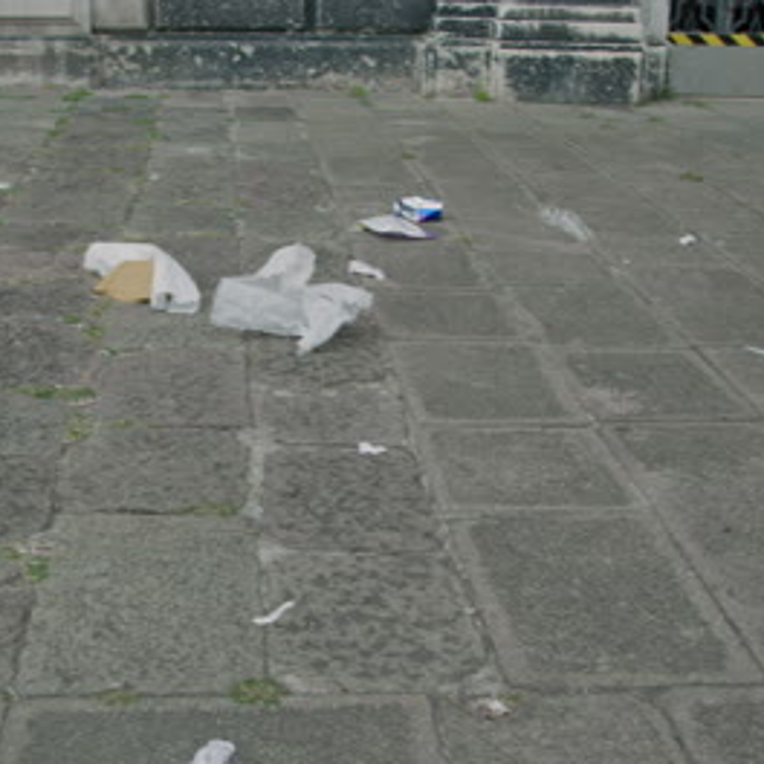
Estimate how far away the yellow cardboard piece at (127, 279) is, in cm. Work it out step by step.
Endpoints: (95, 284), (152, 284)
Physical span ≈ 21.6 cm
Span in pixels = 152 - 95 = 57 px
Focal length ≈ 1330 px
Distance from the camera = focal length · physical span / span in pixels = 1330 · 21.6 / 57 = 504.0 cm
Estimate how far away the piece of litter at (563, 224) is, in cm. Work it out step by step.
Endpoints: (540, 208), (592, 236)
Physical span ≈ 27.8 cm
Span in pixels = √((592 - 540)² + (236 - 208)²) = 59 px
Distance from the camera = focal length · physical span / span in pixels = 1330 · 27.8 / 59 = 626.7 cm
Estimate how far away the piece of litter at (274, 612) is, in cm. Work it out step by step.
Endpoints: (253, 624), (296, 601)
Physical span ≈ 10.4 cm
Span in pixels = √((296 - 253)² + (624 - 601)²) = 49 px
Distance from the camera = focal length · physical span / span in pixels = 1330 · 10.4 / 49 = 282.3 cm
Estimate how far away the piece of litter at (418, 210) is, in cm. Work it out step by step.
Endpoints: (393, 204), (443, 214)
Physical span ≈ 23.5 cm
Span in pixels = √((443 - 393)² + (214 - 204)²) = 51 px
Distance from the camera = focal length · physical span / span in pixels = 1330 · 23.5 / 51 = 612.8 cm
